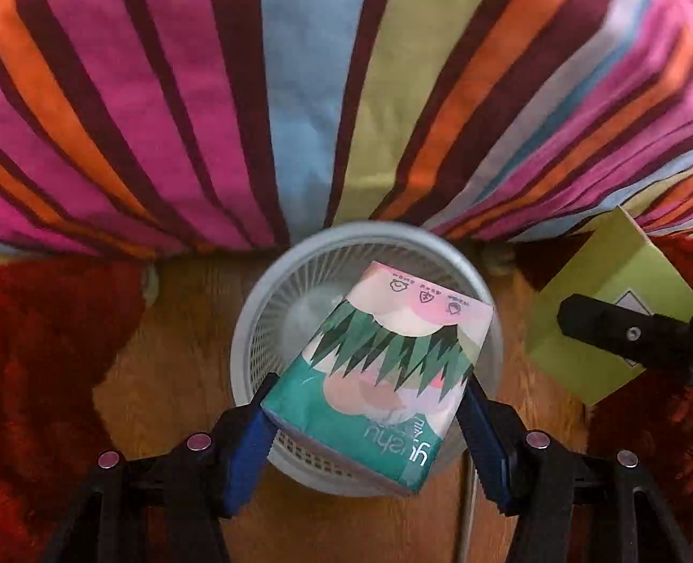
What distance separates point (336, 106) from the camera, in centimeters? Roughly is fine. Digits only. 12
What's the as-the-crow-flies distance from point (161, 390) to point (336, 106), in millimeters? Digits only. 492
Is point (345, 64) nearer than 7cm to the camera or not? Nope.
